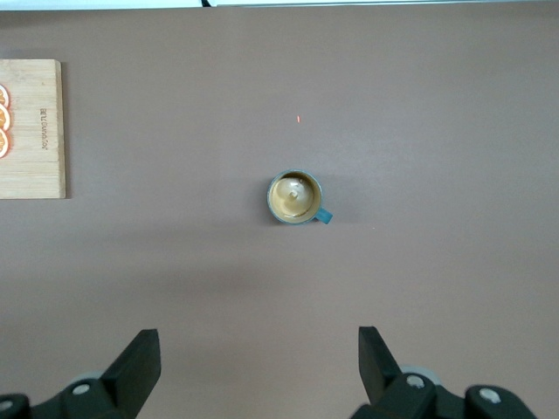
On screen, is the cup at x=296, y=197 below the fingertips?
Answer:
no
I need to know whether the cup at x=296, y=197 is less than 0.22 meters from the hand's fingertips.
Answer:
no
